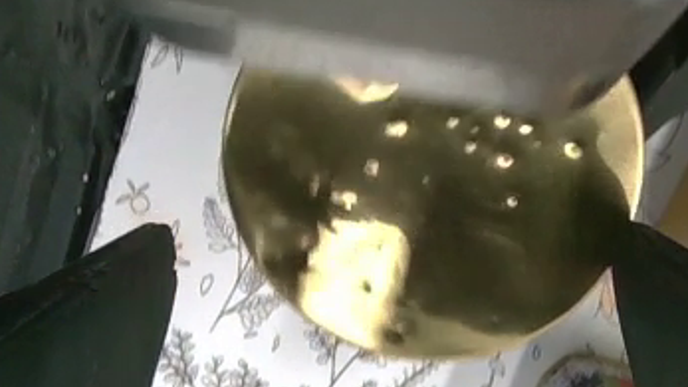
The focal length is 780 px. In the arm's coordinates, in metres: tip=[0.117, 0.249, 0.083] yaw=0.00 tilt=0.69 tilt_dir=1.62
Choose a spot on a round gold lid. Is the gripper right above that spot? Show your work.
Round gold lid: pixel (427, 231)
Spot straight below the gripper: (392, 238)
Offset right in the image ≈ 0.007 m
Offset up in the image ≈ 0.001 m
Image right, in the arm's axes = (cos(yaw), sin(yaw)) = (cos(0.00), sin(0.00)) = (1.000, 0.000)
Image up, in the arm's axes = (-sin(yaw), cos(yaw)) = (0.000, 1.000)
Move = offset right × image right + offset up × image up = 0.007 × (1.000, 0.000) + 0.001 × (0.000, 1.000) = (0.007, 0.001) m
New position = tip + move = (0.117, 0.249) + (0.007, 0.001) = (0.124, 0.250) m
Length of the move = √(0.007² + 0.001²) = 0.007 m
Lined up (within 0.02 m)? 0.007 < 0.02, so yes
